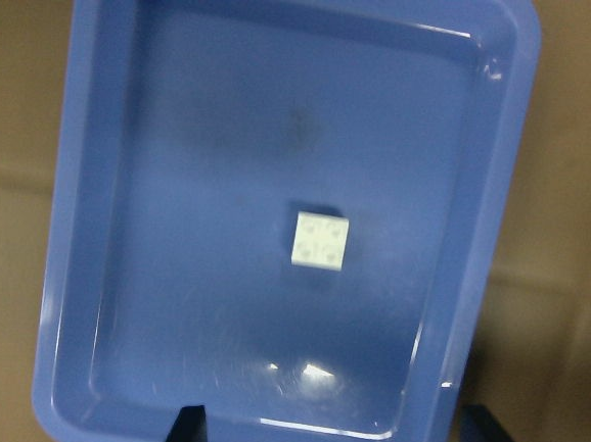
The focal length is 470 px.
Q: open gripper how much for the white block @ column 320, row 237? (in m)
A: Approximately 0.033 m.
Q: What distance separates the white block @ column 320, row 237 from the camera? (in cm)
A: Approximately 30.1 cm.
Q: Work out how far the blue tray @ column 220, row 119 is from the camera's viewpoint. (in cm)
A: Approximately 30.9 cm.
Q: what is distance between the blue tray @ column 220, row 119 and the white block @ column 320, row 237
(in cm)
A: Approximately 10.1 cm.
